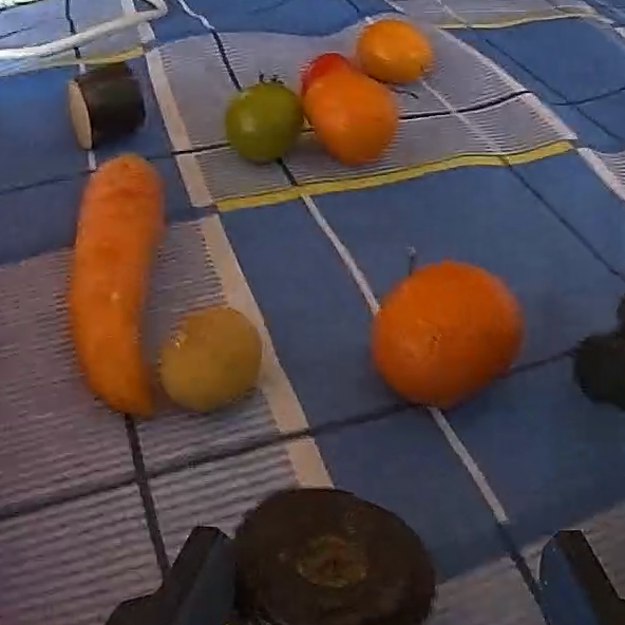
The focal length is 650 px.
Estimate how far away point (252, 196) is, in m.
0.237
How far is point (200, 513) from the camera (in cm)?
14.8
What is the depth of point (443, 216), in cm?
23.9
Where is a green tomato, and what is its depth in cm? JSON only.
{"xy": [265, 120], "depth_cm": 23.9}
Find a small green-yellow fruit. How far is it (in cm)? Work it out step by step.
Location: (209, 358)
Endpoints: (156, 372), (262, 345)
Apparent size = sqrt((262 - 156)^2 + (372 - 345)^2) = 109 px
Real size: about 2.9 cm
Depth = focal length * real size / apparent size = 650 * 2.9 / 109 = 17.3 cm
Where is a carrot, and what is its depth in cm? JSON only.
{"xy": [114, 281], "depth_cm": 17.3}
